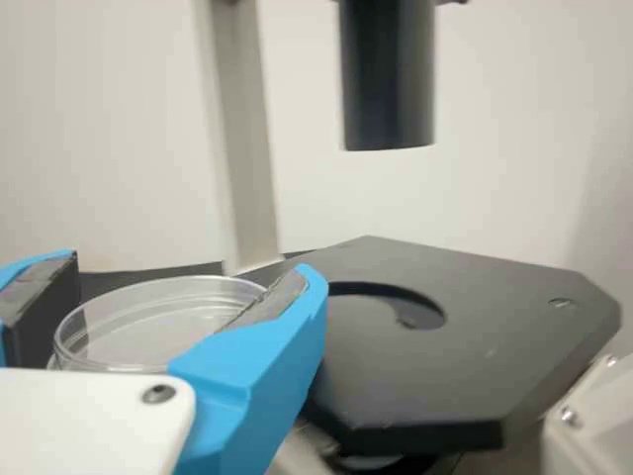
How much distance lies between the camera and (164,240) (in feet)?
2.804

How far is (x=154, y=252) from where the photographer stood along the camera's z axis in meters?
0.858

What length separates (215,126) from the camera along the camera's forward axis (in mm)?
295

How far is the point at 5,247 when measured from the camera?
850 millimetres

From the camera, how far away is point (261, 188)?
1.032 feet

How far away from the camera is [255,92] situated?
295 mm

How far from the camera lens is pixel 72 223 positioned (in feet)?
2.779

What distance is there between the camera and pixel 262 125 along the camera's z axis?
303 millimetres

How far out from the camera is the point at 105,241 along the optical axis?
85.3cm
